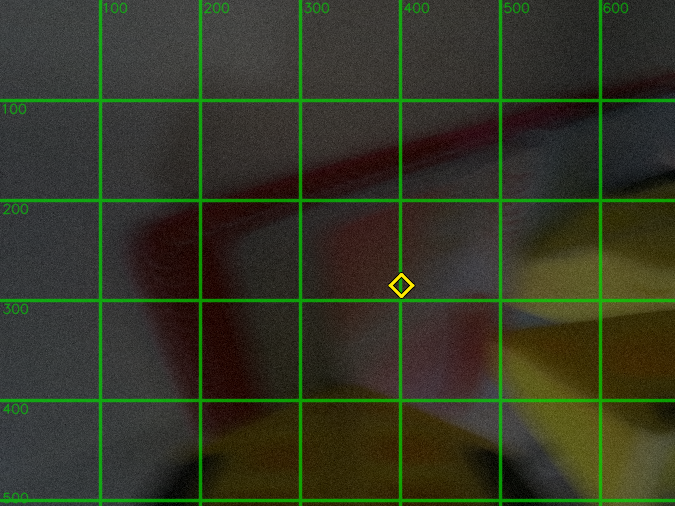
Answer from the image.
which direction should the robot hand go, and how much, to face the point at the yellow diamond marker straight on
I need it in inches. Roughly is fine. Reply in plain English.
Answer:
Needs 0 in right and 1 in up to point at the point at the yellow diamond marker.
